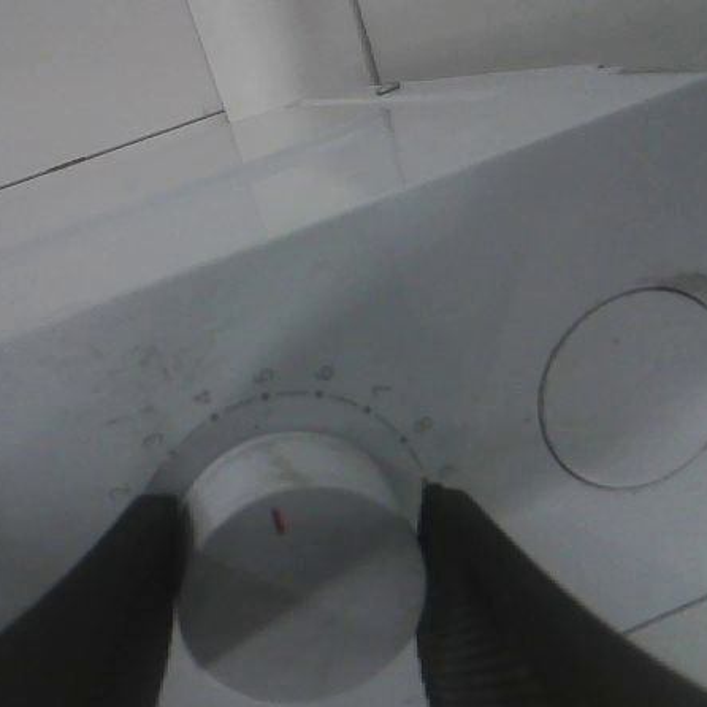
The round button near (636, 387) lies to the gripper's right.
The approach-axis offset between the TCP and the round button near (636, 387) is 21 mm.
